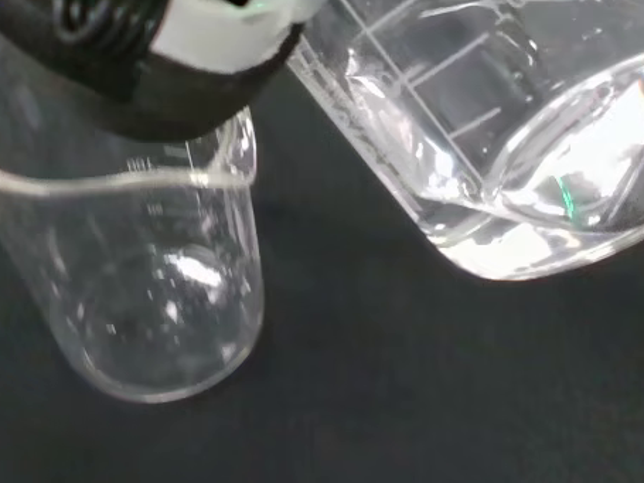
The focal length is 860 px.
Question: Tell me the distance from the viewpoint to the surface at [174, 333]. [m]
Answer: It's 0.266 metres away.

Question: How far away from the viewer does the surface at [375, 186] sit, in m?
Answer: Maybe 0.310 metres.

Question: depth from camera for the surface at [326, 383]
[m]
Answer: That's 0.262 metres.

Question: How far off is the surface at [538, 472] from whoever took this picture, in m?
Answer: It's 0.243 metres away.

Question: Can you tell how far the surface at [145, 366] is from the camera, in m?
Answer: The depth is 0.262 metres.

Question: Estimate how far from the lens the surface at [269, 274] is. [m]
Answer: I'd say 0.288 metres.

